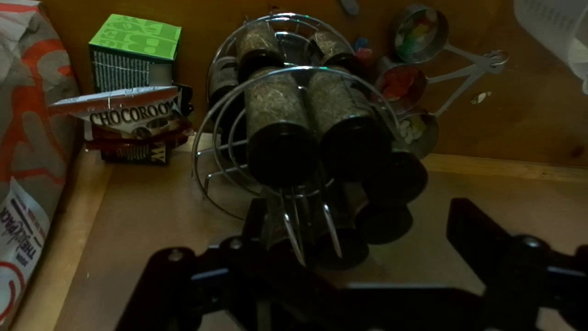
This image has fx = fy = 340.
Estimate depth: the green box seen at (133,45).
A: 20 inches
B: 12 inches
B
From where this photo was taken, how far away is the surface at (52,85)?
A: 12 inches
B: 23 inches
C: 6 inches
A
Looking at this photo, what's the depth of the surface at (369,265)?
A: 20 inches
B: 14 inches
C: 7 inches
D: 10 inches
B
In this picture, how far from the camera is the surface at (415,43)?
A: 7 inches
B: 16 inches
B
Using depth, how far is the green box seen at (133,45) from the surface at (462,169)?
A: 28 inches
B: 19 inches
B
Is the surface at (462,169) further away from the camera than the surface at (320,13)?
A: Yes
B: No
A
